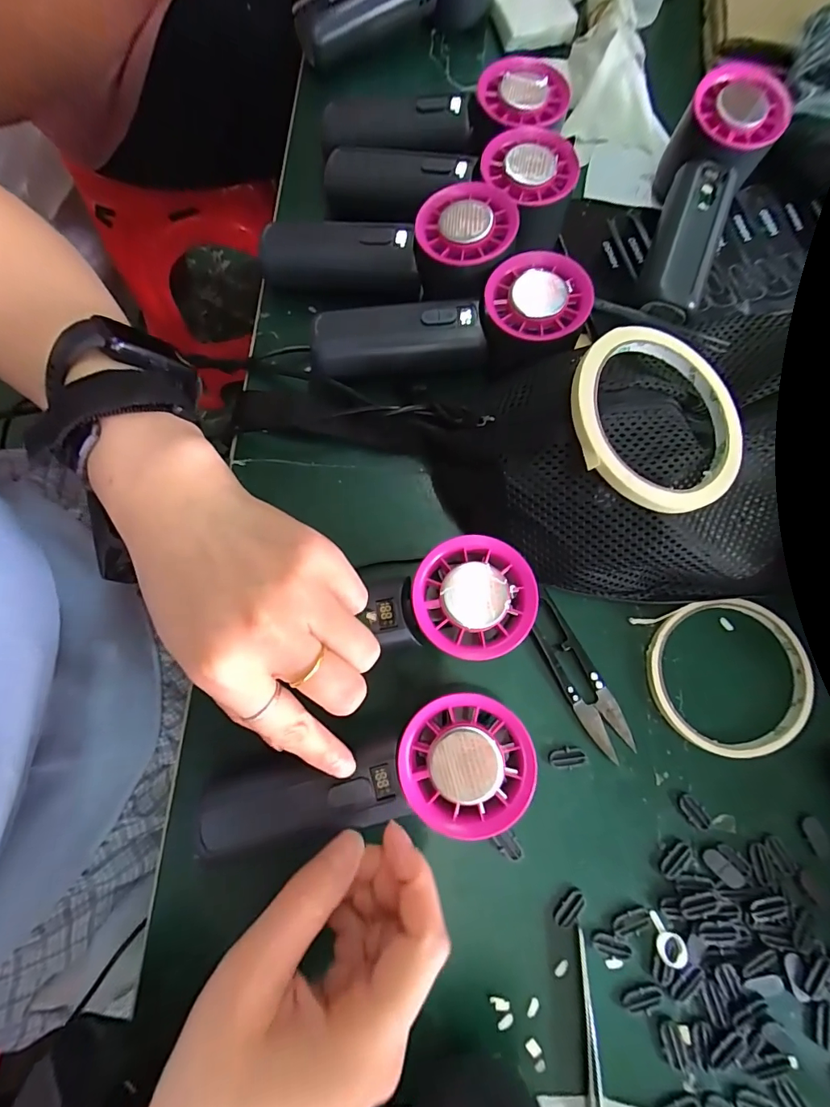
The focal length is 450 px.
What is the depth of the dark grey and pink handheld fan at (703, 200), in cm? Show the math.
Opposite edges: (762, 66), (643, 304)
Actual size: about 16.9 cm
Size in pixels = sqrt((762 - 643)^2 + (304 - 66)^2) = 266 px
Depth = focal length * actual size / size in pixels = 450 * 16.9 / 266 = 28.6 cm
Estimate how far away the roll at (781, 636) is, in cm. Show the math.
Opposite edges: (647, 679), (815, 679)
Actual size: about 9.3 cm
Size in pixels = 815 - 647 = 168 px
Depth = focal length * actual size / size in pixels = 450 * 9.3 / 168 = 24.9 cm
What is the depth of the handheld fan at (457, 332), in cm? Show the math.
Opposite edges: (314, 369), (593, 287)
Actual size: about 17.1 cm
Size in pixels = sqrt((593 - 314)^2 + (369 - 287)^2) = 291 px
Depth = focal length * actual size / size in pixels = 450 * 17.1 / 291 = 26.4 cm
